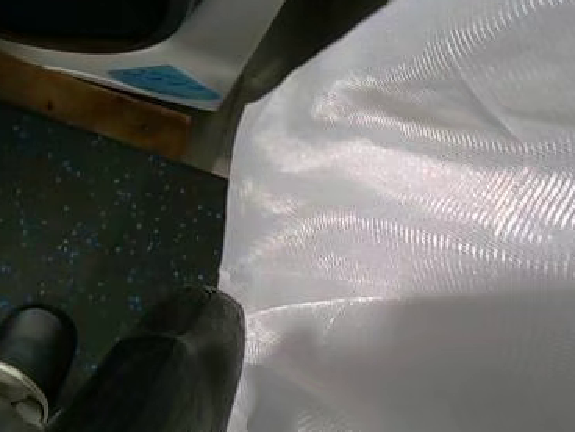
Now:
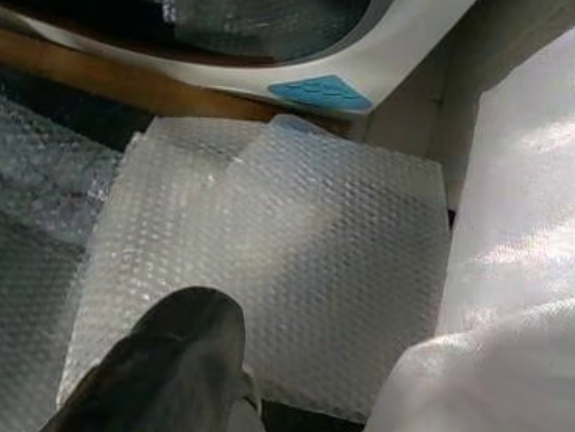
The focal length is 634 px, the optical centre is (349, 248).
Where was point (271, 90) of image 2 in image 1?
[112, 75]
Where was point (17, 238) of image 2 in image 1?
out of view
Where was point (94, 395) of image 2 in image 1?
on the gripper
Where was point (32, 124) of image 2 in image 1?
out of view
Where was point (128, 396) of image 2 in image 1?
on the gripper
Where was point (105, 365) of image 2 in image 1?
on the gripper
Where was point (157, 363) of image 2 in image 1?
on the gripper
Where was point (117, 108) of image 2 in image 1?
out of view
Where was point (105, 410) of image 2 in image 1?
on the gripper
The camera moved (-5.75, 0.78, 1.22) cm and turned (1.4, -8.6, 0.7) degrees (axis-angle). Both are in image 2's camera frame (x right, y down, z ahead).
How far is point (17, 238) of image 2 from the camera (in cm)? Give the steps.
Match in image 1: out of view, so can't triangulate
Depth ~ 55.5 cm
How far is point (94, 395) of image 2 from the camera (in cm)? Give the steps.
Match in image 1: it moves with the camera, so can't triangulate
Depth ~ 6.6 cm
